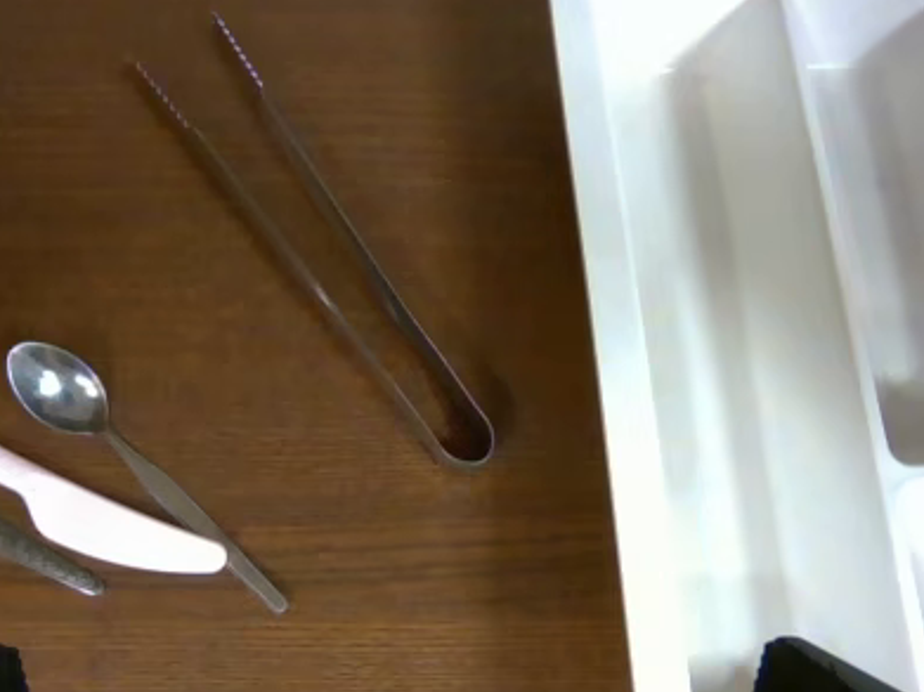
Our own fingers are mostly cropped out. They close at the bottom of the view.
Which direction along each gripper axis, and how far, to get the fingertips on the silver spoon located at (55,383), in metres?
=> 0.125 to the left / 0.042 down / 0.187 forward
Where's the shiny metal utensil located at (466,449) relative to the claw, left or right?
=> right
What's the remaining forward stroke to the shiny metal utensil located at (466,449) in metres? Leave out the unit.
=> 0.192
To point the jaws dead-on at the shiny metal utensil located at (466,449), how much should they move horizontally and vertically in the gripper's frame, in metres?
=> 0.028 to the right / 0.072 down
